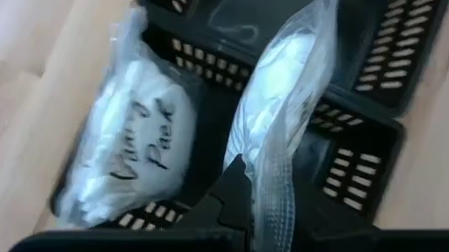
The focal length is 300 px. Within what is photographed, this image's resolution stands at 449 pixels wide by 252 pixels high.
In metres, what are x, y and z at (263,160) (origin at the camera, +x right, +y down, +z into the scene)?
(0.012, 0.011, 0.093)

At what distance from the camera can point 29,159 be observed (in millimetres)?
202

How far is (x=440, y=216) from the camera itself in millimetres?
206

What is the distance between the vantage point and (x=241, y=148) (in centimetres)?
10.3

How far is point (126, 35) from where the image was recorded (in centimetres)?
14.9

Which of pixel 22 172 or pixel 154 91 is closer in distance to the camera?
pixel 154 91

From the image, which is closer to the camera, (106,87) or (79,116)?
(106,87)

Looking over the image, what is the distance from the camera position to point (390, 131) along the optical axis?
153 millimetres

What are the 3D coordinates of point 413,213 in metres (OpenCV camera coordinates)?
(0.133, 0.061, 0.206)

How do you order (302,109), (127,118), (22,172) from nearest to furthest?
(302,109) < (127,118) < (22,172)

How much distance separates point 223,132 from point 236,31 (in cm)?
7.0

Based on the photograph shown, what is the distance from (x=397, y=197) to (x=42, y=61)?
0.868 ft

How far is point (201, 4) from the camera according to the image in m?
0.20

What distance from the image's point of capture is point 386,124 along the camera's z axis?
151mm

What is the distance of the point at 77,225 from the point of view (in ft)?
0.43

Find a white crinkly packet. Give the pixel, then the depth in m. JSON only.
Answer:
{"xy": [286, 87], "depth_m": 0.098}

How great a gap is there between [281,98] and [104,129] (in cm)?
8.0

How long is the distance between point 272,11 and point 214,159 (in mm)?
111
